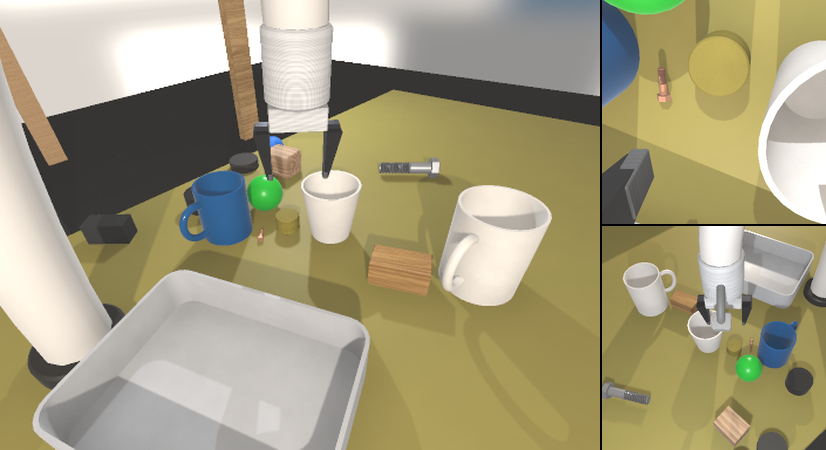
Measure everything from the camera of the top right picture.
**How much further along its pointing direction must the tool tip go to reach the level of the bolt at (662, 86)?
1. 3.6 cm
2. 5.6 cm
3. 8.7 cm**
3

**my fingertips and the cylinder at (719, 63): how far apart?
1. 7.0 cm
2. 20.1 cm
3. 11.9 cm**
1

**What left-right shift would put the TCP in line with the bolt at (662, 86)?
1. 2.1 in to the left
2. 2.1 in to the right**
1

